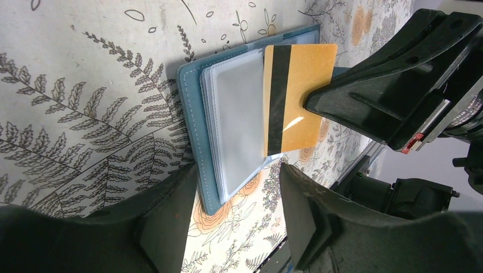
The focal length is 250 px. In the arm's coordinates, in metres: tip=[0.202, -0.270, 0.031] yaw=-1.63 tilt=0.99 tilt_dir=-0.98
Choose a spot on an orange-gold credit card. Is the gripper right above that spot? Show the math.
Orange-gold credit card: pixel (299, 63)
Going straight down, the gripper lands at: (223, 163)
Error right in the image ≈ 0.060 m
Error up in the image ≈ 0.060 m
Image right, in the arm's axes = (cos(yaw), sin(yaw)) = (cos(-1.63), sin(-1.63)) = (-0.059, -0.998)
Image up, in the arm's axes = (-sin(yaw), cos(yaw)) = (0.998, -0.059)
Move = error right * image right + error up * image up = 0.060 * (-0.059, -0.998) + 0.060 * (0.998, -0.059) = (0.056, -0.063) m
Goal = tip + move = (0.202, -0.270) + (0.056, -0.063) = (0.258, -0.333) m
Distance to move = sqrt(0.056^2 + (-0.063)^2) = 0.084 m
Lined up (within 0.02 m)? 0.084 >= 0.02, so no
